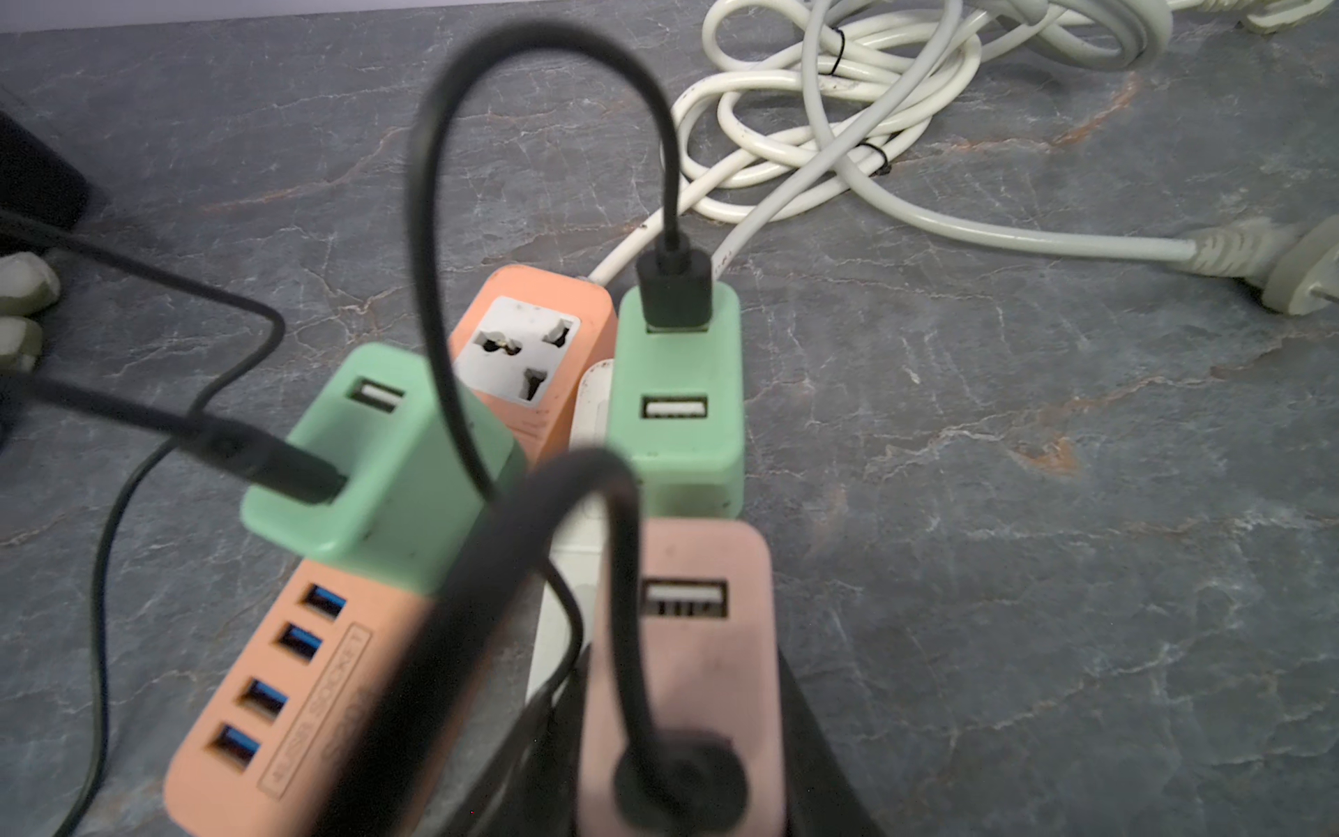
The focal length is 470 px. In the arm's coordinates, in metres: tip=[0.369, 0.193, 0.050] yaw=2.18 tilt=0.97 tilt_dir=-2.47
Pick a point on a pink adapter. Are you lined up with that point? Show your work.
Pink adapter: pixel (731, 688)
Where the gripper would land, going straight down: (691, 676)
Error right in the picture: about 0.010 m
Error up in the picture: about -0.002 m
Picture right, in the arm's axes = (cos(yaw), sin(yaw)) = (cos(2.18), sin(2.18)) = (-0.572, 0.820)
Picture up, in the arm's axes = (-sin(yaw), cos(yaw)) = (-0.820, -0.572)
Move = error right * picture right + error up * picture up = 0.010 * (-0.572, 0.820) + (-0.002) * (-0.820, -0.572) = (-0.004, 0.009) m
Target = tip + move = (0.369, 0.193) + (-0.004, 0.009) = (0.365, 0.202) m
Distance to move = sqrt((-0.004)^2 + 0.009^2) = 0.010 m
Lined up (within 0.02 m)? 0.010 < 0.02, so yes
